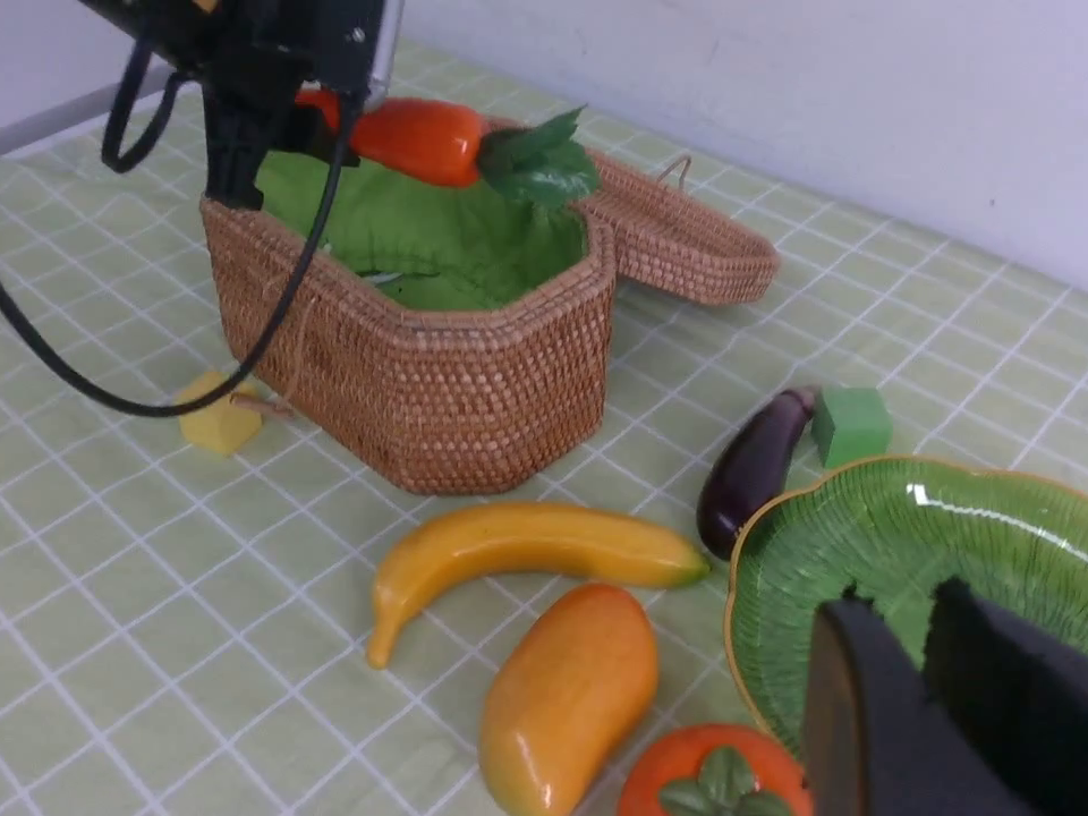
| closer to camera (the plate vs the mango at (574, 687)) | The mango. |
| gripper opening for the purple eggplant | 3.9 centimeters. |
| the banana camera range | 54.9 centimeters. |
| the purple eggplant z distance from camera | 57.4 centimeters. |
